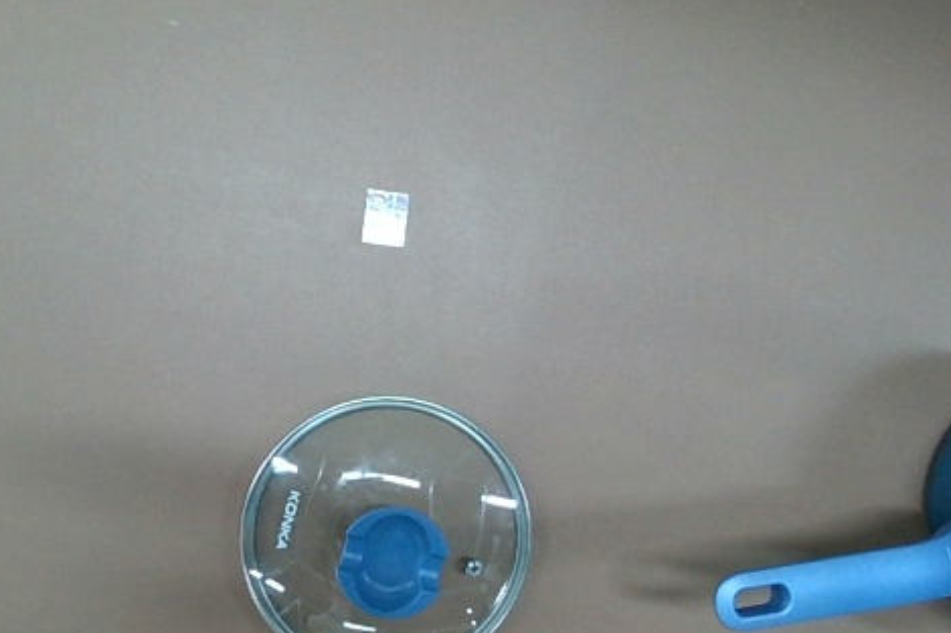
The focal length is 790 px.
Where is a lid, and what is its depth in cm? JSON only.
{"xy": [387, 512], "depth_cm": 41.1}
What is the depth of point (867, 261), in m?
0.46
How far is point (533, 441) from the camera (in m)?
0.46
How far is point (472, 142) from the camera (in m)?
0.45
